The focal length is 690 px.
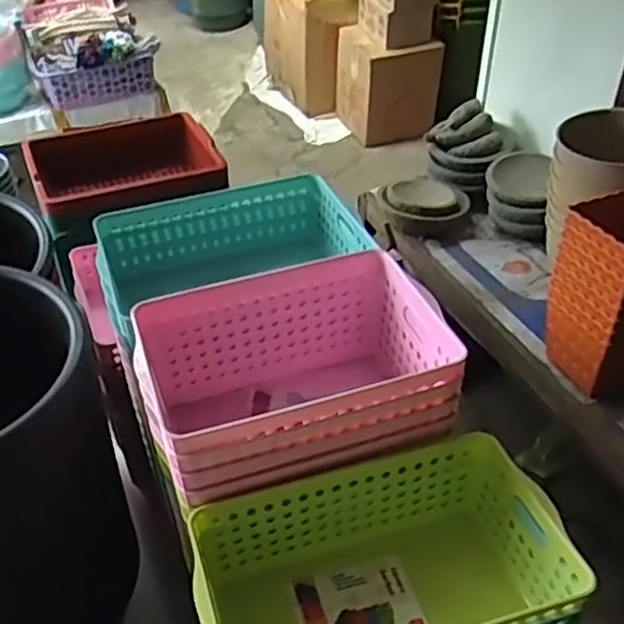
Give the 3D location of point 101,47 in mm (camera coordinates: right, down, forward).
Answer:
(-699, -872, 2339)

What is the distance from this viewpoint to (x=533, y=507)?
555mm

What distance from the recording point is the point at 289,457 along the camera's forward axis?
1.817ft

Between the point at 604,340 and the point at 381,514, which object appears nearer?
the point at 381,514

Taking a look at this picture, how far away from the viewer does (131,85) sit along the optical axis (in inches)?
95.64

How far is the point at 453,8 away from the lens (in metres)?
2.72

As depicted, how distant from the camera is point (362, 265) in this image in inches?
27.41

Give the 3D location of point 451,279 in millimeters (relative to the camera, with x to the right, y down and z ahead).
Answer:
(332, -73, 1670)

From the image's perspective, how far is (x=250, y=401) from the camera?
2.281 feet

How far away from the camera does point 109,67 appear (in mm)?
2372

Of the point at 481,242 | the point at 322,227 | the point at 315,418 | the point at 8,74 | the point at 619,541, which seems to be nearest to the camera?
the point at 315,418

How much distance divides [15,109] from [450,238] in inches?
62.86

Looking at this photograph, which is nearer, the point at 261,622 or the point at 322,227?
the point at 261,622

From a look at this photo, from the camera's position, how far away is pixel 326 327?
2.337 ft

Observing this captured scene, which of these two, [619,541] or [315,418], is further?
[619,541]

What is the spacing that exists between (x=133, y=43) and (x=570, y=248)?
1740 millimetres

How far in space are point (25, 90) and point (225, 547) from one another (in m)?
2.31

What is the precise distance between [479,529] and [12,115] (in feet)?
7.55

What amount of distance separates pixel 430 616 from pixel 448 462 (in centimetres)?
13.7

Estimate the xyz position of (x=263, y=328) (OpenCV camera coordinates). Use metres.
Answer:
(-0.048, 0.017, 0.687)

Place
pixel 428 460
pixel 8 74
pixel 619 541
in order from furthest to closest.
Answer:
pixel 8 74, pixel 619 541, pixel 428 460

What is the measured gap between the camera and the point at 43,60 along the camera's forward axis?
7.766 ft

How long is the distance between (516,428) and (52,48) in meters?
1.98
